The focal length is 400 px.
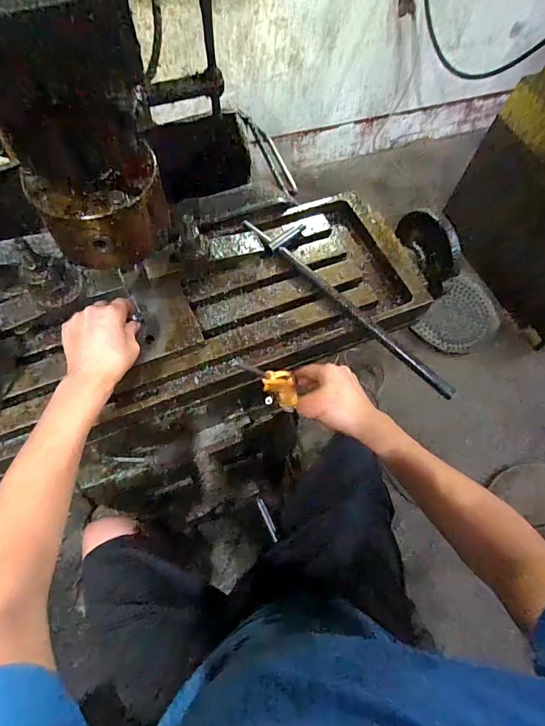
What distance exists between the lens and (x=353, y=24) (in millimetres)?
1493

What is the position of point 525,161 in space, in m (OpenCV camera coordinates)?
(0.901, -0.718, 1.447)

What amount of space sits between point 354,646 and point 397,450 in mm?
191

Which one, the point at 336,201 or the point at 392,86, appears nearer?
the point at 336,201

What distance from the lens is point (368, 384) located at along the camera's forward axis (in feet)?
5.067

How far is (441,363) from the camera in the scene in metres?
1.596

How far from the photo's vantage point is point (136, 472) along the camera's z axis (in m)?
0.650

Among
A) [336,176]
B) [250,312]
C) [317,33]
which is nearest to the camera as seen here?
[250,312]

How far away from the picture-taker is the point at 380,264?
0.636 m

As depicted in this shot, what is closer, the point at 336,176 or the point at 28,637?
the point at 28,637

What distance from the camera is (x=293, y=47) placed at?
1.492 metres

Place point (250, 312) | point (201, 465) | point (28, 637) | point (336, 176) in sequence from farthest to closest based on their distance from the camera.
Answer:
point (336, 176)
point (201, 465)
point (250, 312)
point (28, 637)

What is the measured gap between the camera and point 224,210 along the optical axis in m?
0.606

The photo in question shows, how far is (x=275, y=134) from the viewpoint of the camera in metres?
1.788

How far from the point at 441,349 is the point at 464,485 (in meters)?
1.296

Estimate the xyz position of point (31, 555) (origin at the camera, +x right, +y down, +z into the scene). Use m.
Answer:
(-0.182, 0.145, 0.293)

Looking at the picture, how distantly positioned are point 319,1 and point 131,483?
5.430 ft

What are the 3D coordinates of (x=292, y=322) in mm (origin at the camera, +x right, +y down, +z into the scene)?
(28, -56, 552)

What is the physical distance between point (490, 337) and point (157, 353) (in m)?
1.533

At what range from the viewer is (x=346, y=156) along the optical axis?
2008mm

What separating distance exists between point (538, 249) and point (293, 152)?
111.3 cm

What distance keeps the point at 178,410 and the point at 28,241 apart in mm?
264

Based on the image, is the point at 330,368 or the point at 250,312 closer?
the point at 330,368
